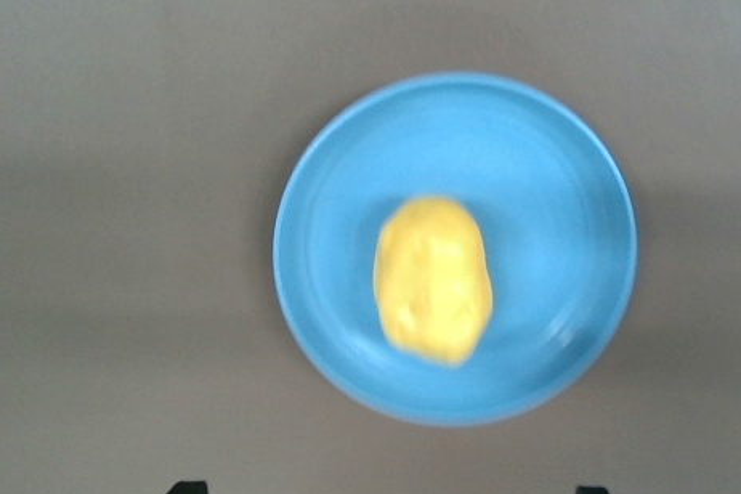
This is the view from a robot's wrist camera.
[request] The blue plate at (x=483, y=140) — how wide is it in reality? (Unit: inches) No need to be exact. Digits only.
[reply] 8
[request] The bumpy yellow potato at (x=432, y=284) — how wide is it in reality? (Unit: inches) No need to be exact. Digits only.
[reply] 2
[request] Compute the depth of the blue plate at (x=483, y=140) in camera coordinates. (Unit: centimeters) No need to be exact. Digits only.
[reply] 33
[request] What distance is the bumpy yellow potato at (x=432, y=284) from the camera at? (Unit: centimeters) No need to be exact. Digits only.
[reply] 31
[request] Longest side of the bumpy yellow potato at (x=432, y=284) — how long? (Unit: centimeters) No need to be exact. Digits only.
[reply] 8
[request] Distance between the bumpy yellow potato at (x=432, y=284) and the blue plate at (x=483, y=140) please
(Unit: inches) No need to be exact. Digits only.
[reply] 3
